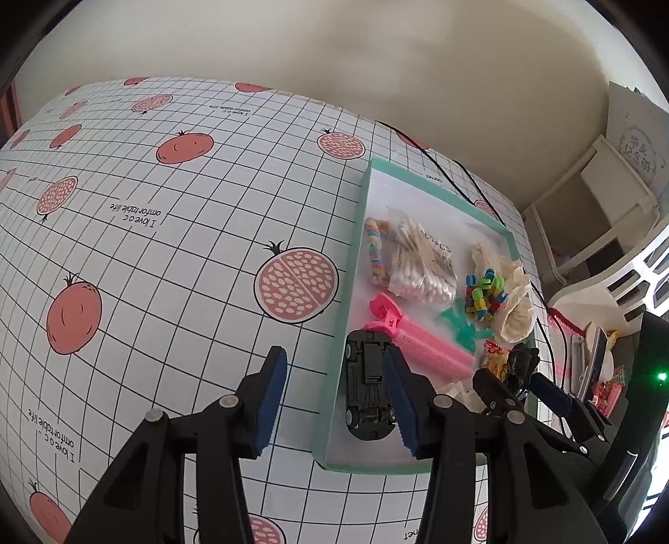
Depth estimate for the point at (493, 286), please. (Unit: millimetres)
217mm
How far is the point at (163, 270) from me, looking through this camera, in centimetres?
16.9cm
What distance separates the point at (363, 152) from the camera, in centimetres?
30.9cm
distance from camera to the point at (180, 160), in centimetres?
21.8cm
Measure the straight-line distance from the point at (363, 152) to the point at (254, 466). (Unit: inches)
14.2in
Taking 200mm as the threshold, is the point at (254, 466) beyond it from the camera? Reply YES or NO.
NO
